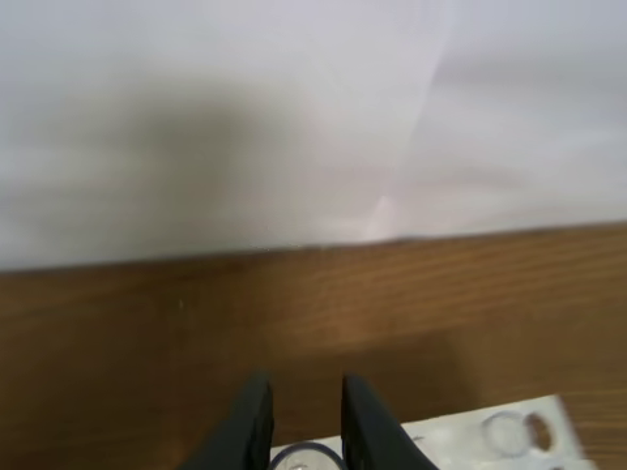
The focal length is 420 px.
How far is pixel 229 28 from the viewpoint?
0.184m

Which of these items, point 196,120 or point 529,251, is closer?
point 196,120

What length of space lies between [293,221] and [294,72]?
128 mm

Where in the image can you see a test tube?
(307, 453)

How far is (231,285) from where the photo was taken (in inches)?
12.82

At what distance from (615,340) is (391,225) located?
19.4cm

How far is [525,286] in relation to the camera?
0.347m

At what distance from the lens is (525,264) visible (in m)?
0.358

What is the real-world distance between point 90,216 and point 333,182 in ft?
0.534

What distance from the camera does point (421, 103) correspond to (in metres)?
0.238

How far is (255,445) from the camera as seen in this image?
0.066 meters

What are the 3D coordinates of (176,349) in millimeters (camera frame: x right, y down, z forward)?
(-97, 81, 297)

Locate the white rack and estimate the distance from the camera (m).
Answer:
(490,432), 0.201 m

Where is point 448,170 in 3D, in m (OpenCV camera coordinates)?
(0.093, -0.044, 0.293)

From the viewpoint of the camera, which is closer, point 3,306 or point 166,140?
point 166,140

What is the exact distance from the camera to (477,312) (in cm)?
33.1

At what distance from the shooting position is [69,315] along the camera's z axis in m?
0.304

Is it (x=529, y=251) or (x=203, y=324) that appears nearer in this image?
(x=203, y=324)

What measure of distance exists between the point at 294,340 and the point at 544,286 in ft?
0.686
